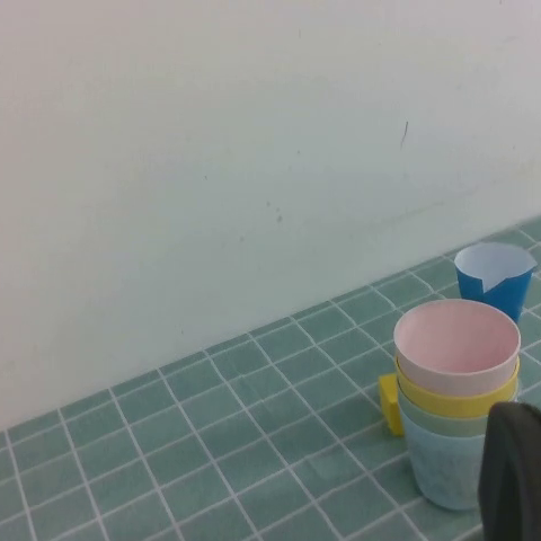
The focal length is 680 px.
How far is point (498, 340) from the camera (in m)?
0.451
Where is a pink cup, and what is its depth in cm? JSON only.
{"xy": [458, 346], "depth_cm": 47.4}
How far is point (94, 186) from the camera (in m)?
0.574
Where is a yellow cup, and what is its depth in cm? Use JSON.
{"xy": [440, 405], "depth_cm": 42.9}
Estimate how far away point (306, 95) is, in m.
0.626
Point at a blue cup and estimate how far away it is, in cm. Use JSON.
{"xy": [495, 271], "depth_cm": 52.7}
